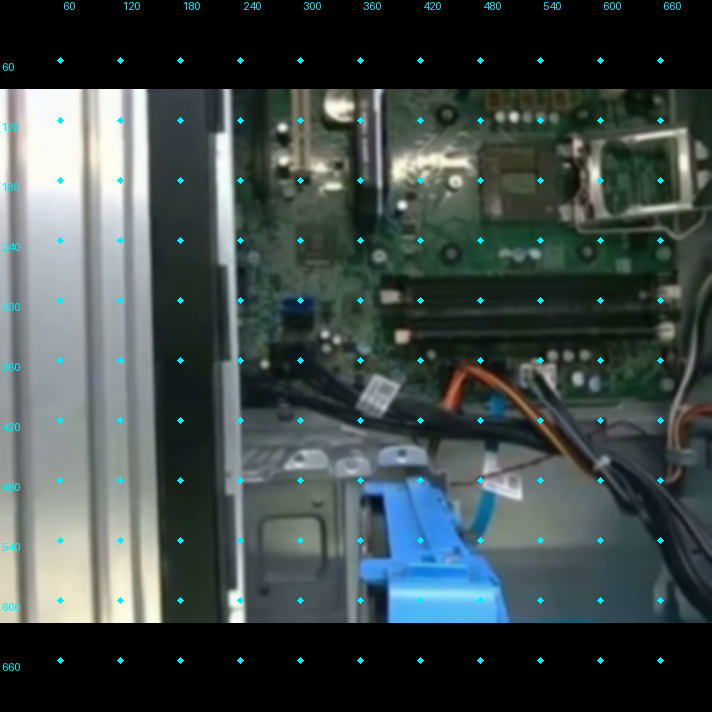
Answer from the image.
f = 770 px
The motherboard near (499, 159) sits forty-two centimetres from the camera.
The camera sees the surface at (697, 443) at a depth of thirty-nine centimetres.
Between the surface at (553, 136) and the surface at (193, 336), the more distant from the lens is the surface at (553, 136).
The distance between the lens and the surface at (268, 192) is forty-one centimetres.
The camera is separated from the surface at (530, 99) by forty-one centimetres.
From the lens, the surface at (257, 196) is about forty-one centimetres away.
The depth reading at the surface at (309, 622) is forty-two centimetres.
